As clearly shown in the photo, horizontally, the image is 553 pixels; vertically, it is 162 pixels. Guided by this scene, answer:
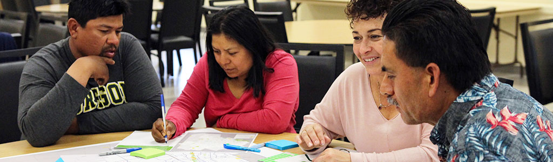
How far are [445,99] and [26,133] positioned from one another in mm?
1391

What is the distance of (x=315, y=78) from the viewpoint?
7.76 ft

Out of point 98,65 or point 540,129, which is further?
point 98,65

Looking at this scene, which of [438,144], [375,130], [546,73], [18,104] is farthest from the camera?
[546,73]

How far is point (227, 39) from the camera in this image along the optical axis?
2.06 metres

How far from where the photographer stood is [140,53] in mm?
2193

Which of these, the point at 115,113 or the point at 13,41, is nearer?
the point at 115,113

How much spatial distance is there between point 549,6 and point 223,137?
5.04 meters

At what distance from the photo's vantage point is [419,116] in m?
1.05

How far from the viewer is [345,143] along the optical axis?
186 cm

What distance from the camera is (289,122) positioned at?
6.87 ft

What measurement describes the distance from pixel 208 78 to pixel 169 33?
3476mm

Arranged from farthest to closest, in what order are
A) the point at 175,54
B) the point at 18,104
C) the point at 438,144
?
1. the point at 175,54
2. the point at 18,104
3. the point at 438,144

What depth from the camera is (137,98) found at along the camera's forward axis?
2.12m

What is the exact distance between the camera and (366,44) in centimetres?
167

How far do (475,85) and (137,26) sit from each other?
4.38 metres

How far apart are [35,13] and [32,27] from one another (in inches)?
27.7

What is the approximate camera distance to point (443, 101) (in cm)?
100

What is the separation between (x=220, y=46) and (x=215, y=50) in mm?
45

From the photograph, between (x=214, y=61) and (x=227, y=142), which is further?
(x=214, y=61)

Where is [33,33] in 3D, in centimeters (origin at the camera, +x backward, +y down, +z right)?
(-568, -49, -251)

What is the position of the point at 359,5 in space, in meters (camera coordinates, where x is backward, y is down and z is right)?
(-1.66, -0.23, 0.25)

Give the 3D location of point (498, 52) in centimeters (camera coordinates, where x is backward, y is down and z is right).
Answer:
(-629, -32, 253)
